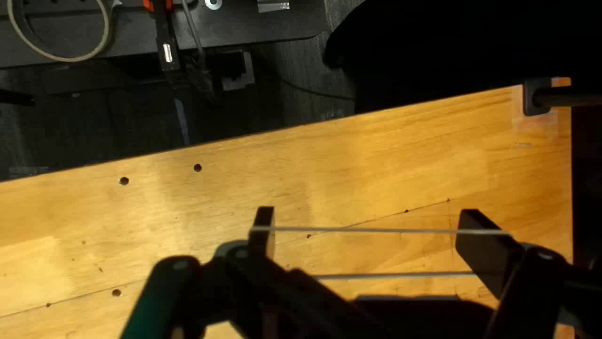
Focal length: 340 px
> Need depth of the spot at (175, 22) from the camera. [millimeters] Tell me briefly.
The estimated depth of the spot at (175, 22) from the camera is 389 mm.
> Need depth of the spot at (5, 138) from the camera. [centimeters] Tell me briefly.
The distance from the camera to the spot at (5, 138) is 108.1 cm.
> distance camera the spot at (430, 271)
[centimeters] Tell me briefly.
In this image, the depth of the spot at (430, 271) is roughly 51.3 cm.
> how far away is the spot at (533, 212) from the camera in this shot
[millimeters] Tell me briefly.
From where the picture was taken, the spot at (533, 212) is about 546 mm away.
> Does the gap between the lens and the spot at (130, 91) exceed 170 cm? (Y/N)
N.
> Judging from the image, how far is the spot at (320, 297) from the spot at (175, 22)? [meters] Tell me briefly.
The distance of the spot at (320, 297) from the spot at (175, 22) is about 0.392 m.
